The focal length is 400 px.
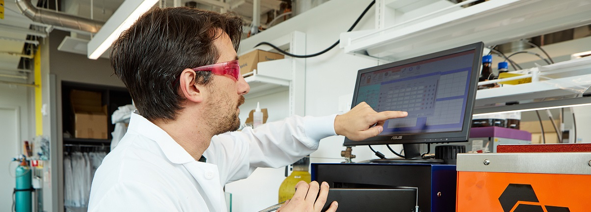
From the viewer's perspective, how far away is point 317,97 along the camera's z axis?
2104mm

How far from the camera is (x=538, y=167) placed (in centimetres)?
68

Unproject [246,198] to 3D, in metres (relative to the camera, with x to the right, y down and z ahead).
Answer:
(-0.31, 0.60, 2.54)

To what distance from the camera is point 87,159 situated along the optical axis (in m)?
4.74

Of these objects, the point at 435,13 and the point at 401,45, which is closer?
the point at 435,13

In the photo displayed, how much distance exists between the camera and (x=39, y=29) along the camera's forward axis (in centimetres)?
465

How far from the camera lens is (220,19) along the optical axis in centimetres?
107

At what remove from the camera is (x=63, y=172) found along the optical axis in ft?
14.3

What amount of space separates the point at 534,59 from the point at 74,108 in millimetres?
5037

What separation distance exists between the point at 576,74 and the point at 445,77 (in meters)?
0.35

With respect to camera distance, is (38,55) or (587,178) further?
(38,55)

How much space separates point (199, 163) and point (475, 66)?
2.33 ft

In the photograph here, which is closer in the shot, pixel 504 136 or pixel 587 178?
pixel 587 178

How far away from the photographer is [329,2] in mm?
2047

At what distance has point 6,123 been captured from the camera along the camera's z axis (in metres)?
6.85

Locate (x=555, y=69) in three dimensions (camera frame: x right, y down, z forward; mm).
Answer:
(705, -98, 1072)

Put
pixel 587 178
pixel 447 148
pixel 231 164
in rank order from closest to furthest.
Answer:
1. pixel 587 178
2. pixel 447 148
3. pixel 231 164

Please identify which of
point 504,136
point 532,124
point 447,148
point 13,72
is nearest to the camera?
point 447,148

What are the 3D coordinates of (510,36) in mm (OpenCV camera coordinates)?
(705, -229, 1297)

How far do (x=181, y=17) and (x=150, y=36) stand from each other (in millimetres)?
97

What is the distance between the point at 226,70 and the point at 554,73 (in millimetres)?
889

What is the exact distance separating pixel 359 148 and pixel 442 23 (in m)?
0.80

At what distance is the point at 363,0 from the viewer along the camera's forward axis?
185cm
